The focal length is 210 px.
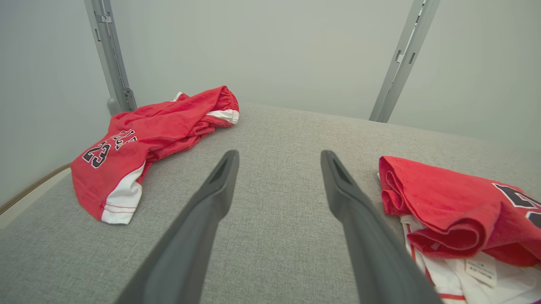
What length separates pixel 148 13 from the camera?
0.675 m

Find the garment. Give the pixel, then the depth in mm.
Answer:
[456,202], 219 mm

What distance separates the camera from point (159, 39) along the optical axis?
0.715 meters

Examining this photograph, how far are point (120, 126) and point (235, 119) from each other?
17.0cm

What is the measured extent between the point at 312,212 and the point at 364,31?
642 millimetres

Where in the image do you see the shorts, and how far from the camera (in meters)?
[143,135], 0.261 meters

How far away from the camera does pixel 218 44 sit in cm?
70.5

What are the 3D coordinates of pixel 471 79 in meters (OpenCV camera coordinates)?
(0.677, -0.223, 0.661)

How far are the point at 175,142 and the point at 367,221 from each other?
278 mm

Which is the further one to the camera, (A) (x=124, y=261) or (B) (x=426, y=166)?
(B) (x=426, y=166)

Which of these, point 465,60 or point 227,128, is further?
point 465,60

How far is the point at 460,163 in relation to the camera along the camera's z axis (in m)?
0.347

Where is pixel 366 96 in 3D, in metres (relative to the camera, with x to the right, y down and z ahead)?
(0.348, -0.177, 0.739)

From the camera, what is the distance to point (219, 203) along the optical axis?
0.256 feet

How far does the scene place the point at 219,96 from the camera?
0.360 meters

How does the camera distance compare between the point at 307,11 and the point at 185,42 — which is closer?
the point at 307,11

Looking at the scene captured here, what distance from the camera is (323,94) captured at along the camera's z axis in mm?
753

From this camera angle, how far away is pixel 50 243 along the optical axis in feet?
0.606

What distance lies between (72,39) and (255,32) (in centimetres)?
51.4
